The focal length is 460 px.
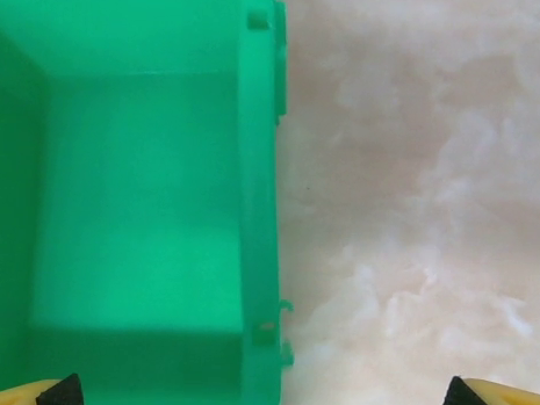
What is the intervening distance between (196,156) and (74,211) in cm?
6.1

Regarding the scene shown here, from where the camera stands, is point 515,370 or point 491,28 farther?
point 491,28

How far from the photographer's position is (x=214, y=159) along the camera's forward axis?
206mm

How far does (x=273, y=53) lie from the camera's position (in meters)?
0.13

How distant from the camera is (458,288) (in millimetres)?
193

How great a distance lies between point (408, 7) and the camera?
0.720ft

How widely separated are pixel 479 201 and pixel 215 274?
11.8cm

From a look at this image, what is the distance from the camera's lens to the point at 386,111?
0.688 ft

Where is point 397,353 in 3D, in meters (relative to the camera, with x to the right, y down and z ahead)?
(0.053, 0.063, 0.189)

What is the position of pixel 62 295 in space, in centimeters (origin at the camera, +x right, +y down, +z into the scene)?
(-9.2, 4.1, 19.6)

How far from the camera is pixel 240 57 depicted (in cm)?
13.3

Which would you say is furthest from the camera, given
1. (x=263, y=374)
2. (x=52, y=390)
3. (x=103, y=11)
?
(x=103, y=11)

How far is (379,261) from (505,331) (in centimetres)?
5.9

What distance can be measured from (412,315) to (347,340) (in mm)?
29

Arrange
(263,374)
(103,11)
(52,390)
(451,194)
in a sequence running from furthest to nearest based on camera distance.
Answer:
(451,194) → (103,11) → (263,374) → (52,390)

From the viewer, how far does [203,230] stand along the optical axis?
0.20 meters

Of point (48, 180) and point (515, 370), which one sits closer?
point (515, 370)

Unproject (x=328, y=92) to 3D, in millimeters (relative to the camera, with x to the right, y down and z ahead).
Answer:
(26, -50, 213)

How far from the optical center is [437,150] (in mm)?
205

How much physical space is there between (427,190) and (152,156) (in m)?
0.12

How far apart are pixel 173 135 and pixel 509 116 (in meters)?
0.15

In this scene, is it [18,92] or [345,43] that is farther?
[345,43]

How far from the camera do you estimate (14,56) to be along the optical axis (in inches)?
7.45
